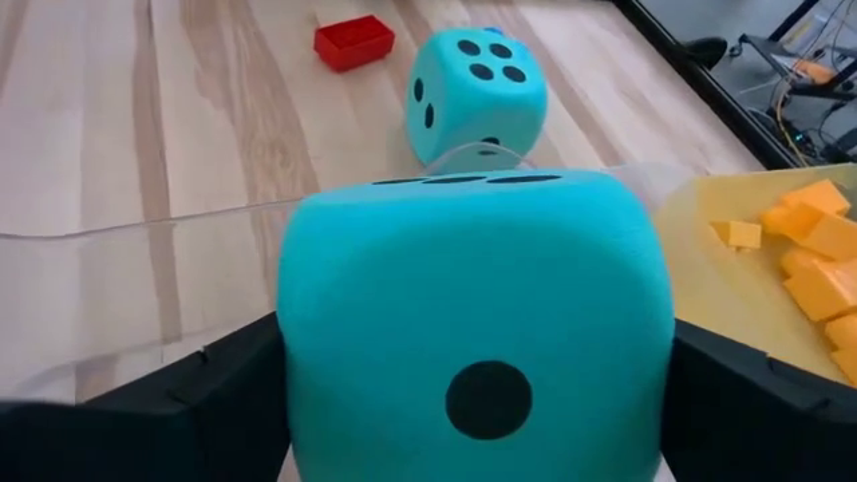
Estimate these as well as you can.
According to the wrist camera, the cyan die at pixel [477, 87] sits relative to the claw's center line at 5.1 cm up.
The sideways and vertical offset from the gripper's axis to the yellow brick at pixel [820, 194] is 33.0 cm right and 3.7 cm down.
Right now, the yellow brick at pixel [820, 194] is 42.9 cm from the gripper tips.
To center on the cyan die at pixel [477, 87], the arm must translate right.
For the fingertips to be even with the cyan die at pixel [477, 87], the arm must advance 19.9 cm.
